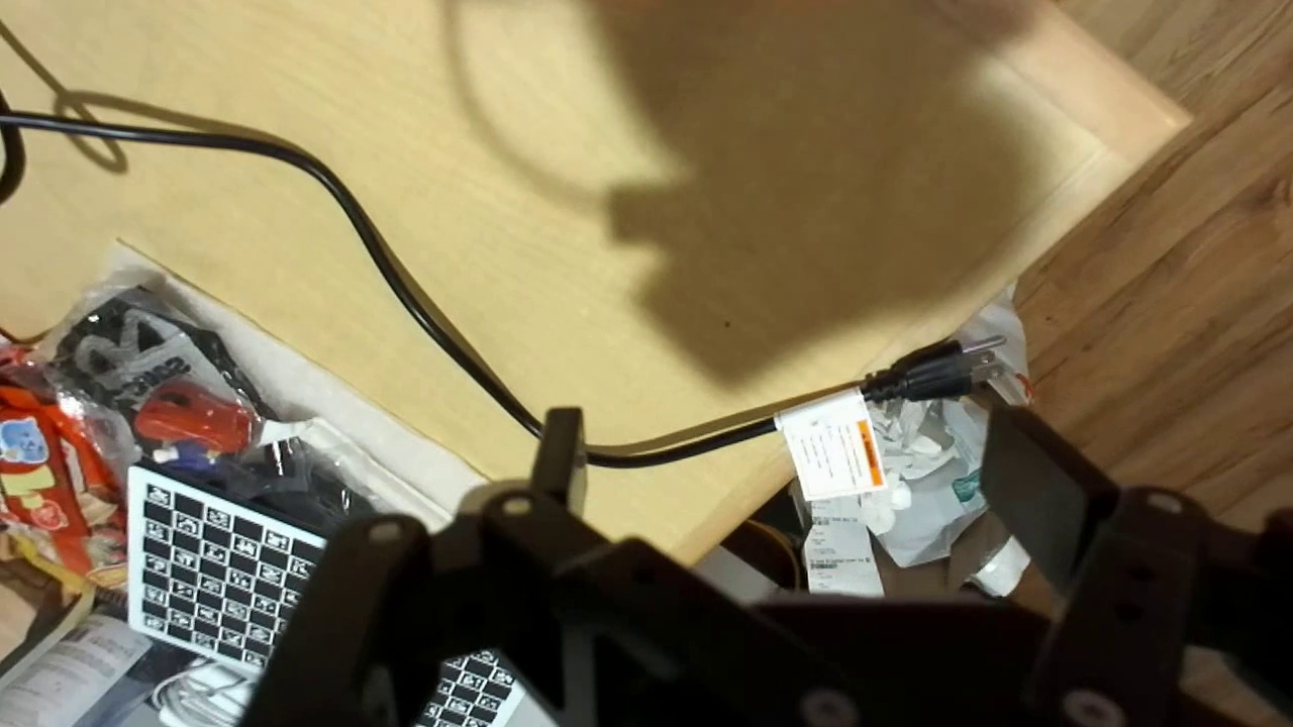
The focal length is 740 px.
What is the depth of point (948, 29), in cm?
30.2
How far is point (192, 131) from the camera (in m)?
0.41
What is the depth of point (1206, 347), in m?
1.39
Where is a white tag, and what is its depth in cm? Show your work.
Position in the image: (828, 430)
Edge pixels: (794, 463), (874, 435)
Size in the image = sqrt((874 - 794)^2 + (463 - 435)^2) = 85 px
Actual size: about 4.5 cm
Distance from the camera = focal length * actual size / size in the image = 740 * 4.5 / 85 = 39.2 cm
